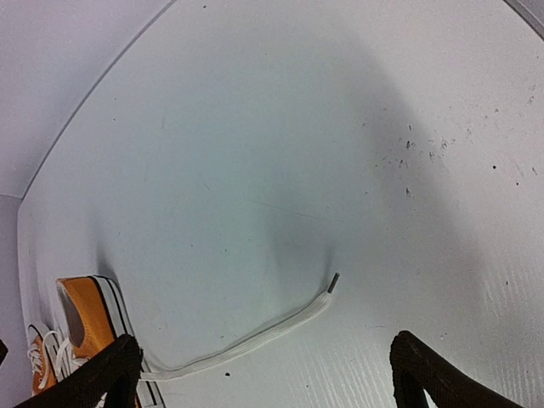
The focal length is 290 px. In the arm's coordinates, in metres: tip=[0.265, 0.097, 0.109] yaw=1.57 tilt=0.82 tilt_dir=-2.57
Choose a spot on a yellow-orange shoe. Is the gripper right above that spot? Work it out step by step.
Yellow-orange shoe: at (91, 299)
Where the gripper would land: (352, 305)
Gap right in the image ≈ -0.280 m
Gap up in the image ≈ -0.018 m, ignoring height (the point only appears above the landing spot because of the viewpoint)
Image right, in the arm's axes = (cos(yaw), sin(yaw)) = (cos(1.57), sin(1.57)) = (0.001, 1.000)
Image up, in the arm's axes = (-sin(yaw), cos(yaw)) = (-1.000, 0.001)
Move = gap right × image right + gap up × image up = -0.280 × (0.001, 1.000) + (-0.018) × (-1.000, 0.001) = (0.018, -0.280) m
Goal = tip + move = (0.265, 0.097) + (0.018, -0.280) = (0.283, -0.183) m
Distance to move = √(0.018² + (-0.280)²) = 0.281 m
Lined up (within 0.02 m)? 0.281 ≥ 0.02, so no
